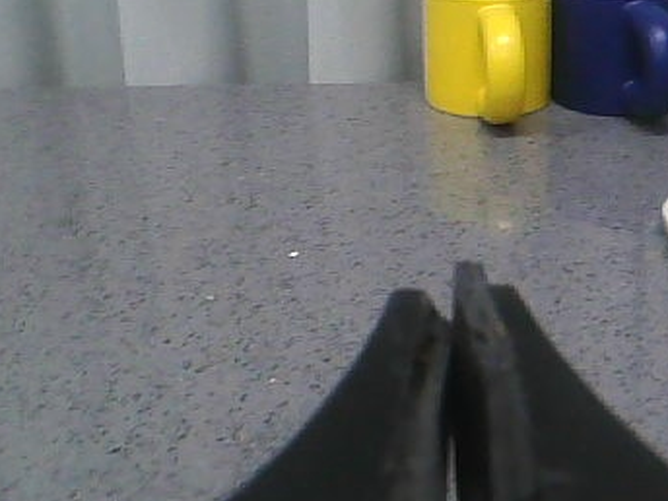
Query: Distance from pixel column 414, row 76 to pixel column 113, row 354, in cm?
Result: 39.6
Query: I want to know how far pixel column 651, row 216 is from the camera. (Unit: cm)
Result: 46.5
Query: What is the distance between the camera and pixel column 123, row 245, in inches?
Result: 18.8
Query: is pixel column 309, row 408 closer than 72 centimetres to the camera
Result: Yes.
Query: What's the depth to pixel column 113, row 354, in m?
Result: 0.388
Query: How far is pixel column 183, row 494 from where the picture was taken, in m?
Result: 0.312
